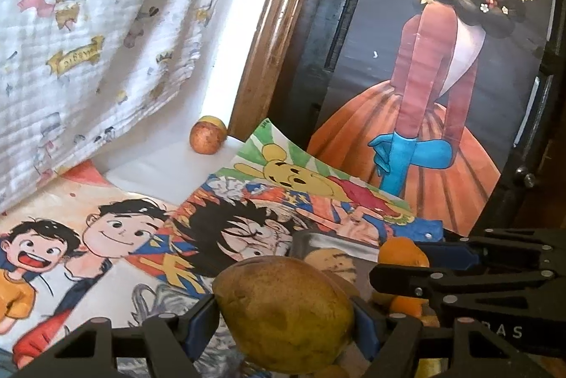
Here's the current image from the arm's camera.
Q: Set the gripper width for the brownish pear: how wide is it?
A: 4.9 centimeters
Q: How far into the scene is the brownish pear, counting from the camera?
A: 11.4 centimeters
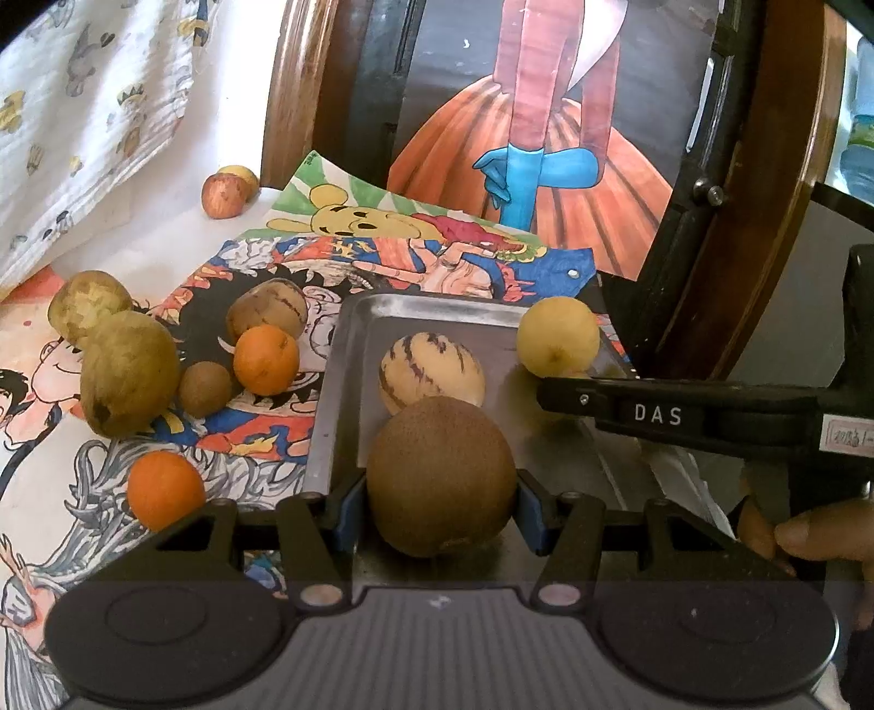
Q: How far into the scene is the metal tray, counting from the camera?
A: 21.4 centimeters
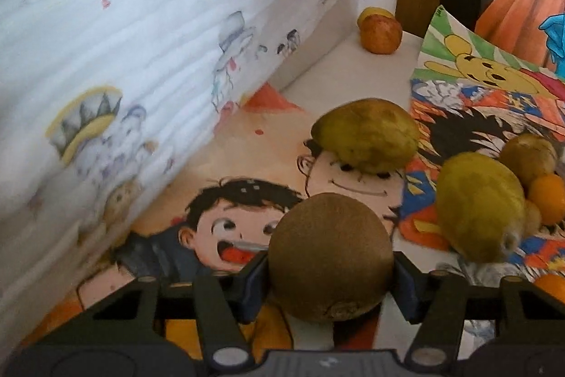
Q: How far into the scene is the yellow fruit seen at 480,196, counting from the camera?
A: 16.0 centimeters
